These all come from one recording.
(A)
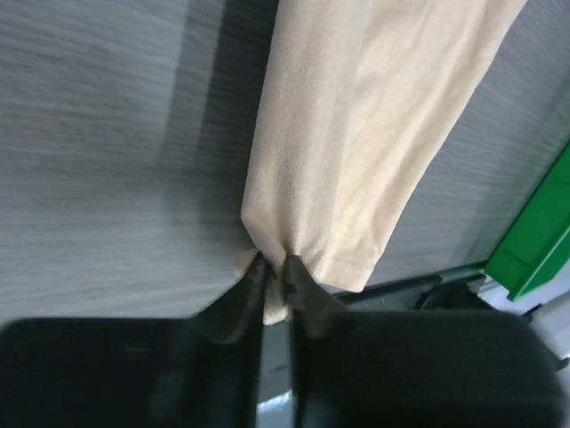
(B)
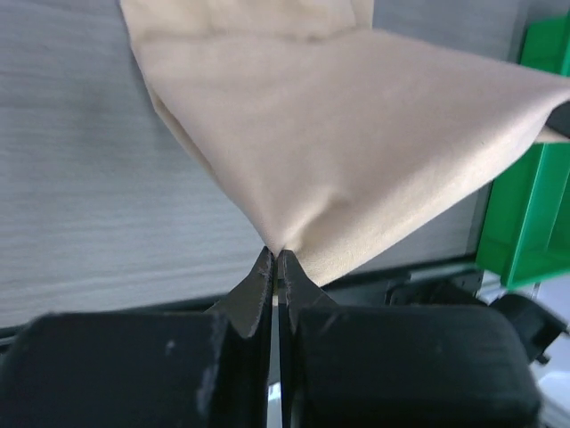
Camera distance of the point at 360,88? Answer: about 9.9 inches
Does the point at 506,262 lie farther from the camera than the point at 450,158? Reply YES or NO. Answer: YES
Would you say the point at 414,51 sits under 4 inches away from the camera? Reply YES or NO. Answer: NO
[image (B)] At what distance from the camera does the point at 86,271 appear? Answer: about 10.8 inches
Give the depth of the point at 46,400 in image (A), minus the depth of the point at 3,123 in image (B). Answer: -7.9 inches
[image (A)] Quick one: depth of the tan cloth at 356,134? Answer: about 8.4 inches
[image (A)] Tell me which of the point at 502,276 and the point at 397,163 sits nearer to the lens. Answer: the point at 397,163
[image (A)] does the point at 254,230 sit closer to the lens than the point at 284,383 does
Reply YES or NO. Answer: YES
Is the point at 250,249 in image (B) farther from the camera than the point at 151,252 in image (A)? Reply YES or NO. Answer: YES
